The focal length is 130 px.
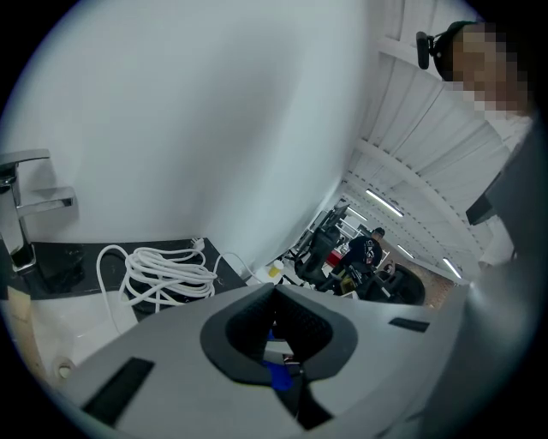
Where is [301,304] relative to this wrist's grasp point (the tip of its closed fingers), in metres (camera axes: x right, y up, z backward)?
(0.009, 0.000, 0.037)

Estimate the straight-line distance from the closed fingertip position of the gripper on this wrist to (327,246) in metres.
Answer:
2.180

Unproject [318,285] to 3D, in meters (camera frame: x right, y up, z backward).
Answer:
(0.903, -1.334, -2.416)

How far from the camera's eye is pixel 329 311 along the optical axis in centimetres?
6.1

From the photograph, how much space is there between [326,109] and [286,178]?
0.646m

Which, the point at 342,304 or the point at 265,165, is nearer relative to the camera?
the point at 342,304

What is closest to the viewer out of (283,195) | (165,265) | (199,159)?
(165,265)

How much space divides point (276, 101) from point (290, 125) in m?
0.188

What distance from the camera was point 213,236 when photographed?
674mm

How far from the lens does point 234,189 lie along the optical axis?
0.603m

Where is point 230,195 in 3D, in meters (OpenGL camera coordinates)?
(-0.217, 0.120, -0.609)

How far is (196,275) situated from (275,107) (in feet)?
2.324

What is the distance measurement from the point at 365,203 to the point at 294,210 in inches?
200.92

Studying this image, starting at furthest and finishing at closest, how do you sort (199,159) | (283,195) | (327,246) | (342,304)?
1. (327,246)
2. (283,195)
3. (199,159)
4. (342,304)

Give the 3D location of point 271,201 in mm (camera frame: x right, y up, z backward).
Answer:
(-25, 153, -1020)

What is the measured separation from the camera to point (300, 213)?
6.958ft

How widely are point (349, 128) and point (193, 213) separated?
7.307ft

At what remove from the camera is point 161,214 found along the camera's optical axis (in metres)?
0.359

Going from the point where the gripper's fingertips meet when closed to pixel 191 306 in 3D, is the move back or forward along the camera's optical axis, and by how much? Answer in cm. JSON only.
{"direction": "back", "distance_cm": 4.8}

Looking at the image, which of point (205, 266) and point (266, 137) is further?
point (266, 137)

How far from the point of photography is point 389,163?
2.498 m

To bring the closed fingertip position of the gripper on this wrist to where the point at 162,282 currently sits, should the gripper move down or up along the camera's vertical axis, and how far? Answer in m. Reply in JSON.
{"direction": "down", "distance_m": 0.096}

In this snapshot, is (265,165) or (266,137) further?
(265,165)

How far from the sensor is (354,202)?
17.128ft

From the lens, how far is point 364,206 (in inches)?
202.26

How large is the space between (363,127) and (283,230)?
118.41 inches

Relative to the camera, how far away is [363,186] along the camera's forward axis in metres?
4.473
